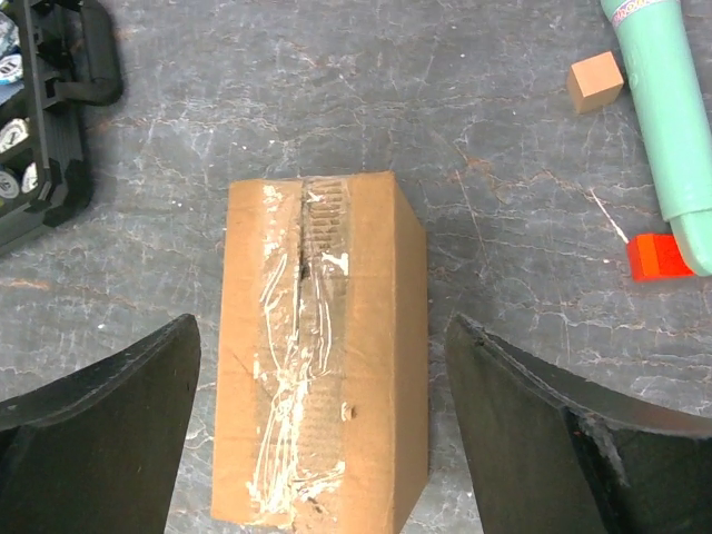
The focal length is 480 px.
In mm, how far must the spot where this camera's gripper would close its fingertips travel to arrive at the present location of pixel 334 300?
89

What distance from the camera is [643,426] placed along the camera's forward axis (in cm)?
6.6

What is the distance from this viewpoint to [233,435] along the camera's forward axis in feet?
0.790

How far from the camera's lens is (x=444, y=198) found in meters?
0.356

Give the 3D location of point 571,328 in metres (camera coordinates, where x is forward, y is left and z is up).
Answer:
(0.318, -0.138, -0.040)

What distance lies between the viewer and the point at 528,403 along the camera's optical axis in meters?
0.088

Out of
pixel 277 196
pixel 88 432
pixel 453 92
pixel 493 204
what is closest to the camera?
pixel 88 432

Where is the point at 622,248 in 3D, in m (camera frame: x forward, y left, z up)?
(0.319, -0.171, 0.012)

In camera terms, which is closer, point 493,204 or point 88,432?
point 88,432

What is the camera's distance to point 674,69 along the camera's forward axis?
0.971 feet

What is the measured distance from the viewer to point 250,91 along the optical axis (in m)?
0.421

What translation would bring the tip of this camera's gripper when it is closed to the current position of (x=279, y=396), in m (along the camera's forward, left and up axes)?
(0.087, 0.027, -0.047)

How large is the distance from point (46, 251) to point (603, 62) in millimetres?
499

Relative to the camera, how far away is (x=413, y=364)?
27.3 cm

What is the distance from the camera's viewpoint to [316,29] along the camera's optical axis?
41.3 centimetres

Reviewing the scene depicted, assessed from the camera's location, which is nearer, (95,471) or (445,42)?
(95,471)

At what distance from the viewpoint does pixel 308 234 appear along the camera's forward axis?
0.247 m

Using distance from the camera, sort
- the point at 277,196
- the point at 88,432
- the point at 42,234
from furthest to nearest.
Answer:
the point at 42,234 > the point at 277,196 > the point at 88,432

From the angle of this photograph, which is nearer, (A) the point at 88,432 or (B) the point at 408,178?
(A) the point at 88,432

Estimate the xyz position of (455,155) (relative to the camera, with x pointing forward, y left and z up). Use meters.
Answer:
(0.360, -0.073, 0.082)

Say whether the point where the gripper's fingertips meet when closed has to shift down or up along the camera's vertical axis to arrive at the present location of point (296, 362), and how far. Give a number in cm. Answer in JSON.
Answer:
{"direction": "down", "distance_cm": 3.0}

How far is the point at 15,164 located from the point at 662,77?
1.679ft

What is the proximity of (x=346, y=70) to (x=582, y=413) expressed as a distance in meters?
0.373

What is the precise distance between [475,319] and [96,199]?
1.203 feet

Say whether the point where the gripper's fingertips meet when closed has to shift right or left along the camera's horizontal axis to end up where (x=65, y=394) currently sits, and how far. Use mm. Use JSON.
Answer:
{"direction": "left", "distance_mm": 41}

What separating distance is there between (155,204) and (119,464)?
380 millimetres

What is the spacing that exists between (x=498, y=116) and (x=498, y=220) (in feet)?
0.258
